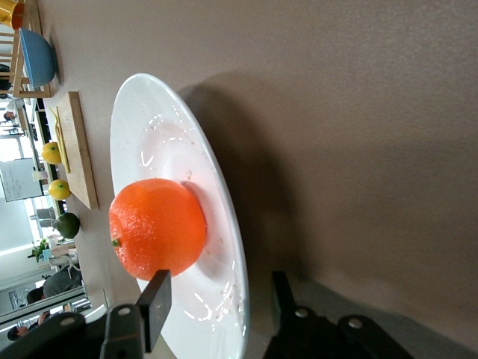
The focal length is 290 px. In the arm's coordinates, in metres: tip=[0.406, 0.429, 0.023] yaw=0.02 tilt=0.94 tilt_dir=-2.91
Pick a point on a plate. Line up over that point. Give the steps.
Plate: pixel (158, 141)
Spot straight below the gripper: (261, 267)
Offset right in the picture: about -0.116 m
Offset up in the picture: about 0.067 m
Picture right, in the arm's axes = (cos(yaw), sin(yaw)) = (cos(0.02), sin(0.02)) = (1.000, 0.020)
Picture up, in the arm's axes = (-sin(yaw), cos(yaw)) = (-0.020, 1.000)
Move = offset right * picture right + offset up * picture up = -0.116 * (1.000, 0.020) + 0.067 * (-0.020, 1.000) = (-0.117, 0.065) m
Goal = tip + move = (0.406, 0.429) + (-0.117, 0.065) = (0.289, 0.494) m
Distance to move = sqrt((-0.117)^2 + 0.065^2) = 0.134 m
Lined up already (within 0.02 m)? 0.134 >= 0.02, so no
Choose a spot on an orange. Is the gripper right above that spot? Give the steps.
Orange: pixel (157, 217)
Spot straight below the gripper: (261, 267)
Offset right in the picture: about -0.051 m
Offset up in the picture: about 0.029 m
Picture right, in the arm's axes = (cos(yaw), sin(yaw)) = (cos(0.02), sin(0.02)) = (1.000, 0.020)
Picture up, in the arm's axes = (-sin(yaw), cos(yaw)) = (-0.020, 1.000)
Move = offset right * picture right + offset up * picture up = -0.051 * (1.000, 0.020) + 0.029 * (-0.020, 1.000) = (-0.052, 0.028) m
Goal = tip + move = (0.406, 0.429) + (-0.052, 0.028) = (0.354, 0.457) m
Distance to move = sqrt((-0.052)^2 + 0.028^2) = 0.059 m
Lined up (within 0.02 m)? 0.059 >= 0.02, so no
